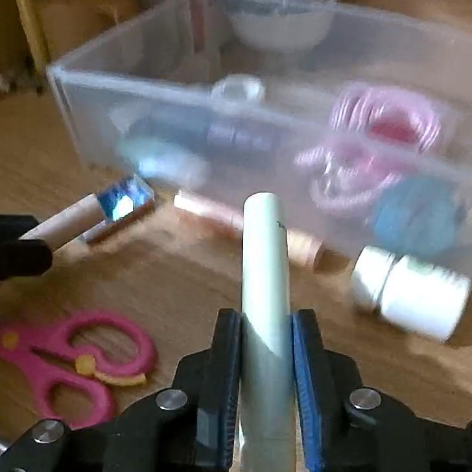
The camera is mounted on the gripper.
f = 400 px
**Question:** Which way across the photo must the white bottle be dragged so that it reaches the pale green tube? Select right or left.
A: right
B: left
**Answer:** B

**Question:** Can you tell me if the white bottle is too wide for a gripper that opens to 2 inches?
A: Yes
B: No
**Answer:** B

